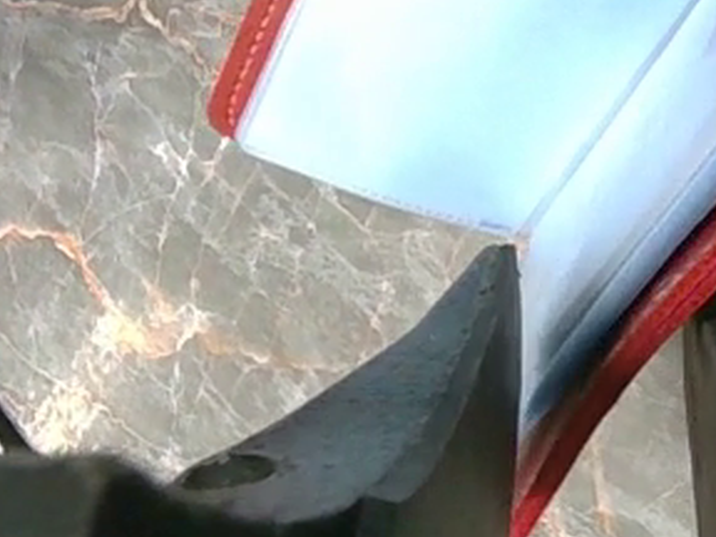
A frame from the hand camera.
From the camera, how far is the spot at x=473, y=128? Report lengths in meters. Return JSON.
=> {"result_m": 0.175}
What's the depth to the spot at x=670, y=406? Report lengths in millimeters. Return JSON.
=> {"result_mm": 210}
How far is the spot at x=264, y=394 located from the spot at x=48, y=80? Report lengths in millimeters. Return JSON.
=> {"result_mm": 106}
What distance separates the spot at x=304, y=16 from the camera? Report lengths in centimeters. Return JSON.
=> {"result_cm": 17.5}
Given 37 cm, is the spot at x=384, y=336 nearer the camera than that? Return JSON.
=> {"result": true}
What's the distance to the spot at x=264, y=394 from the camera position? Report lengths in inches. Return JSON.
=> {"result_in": 10.6}
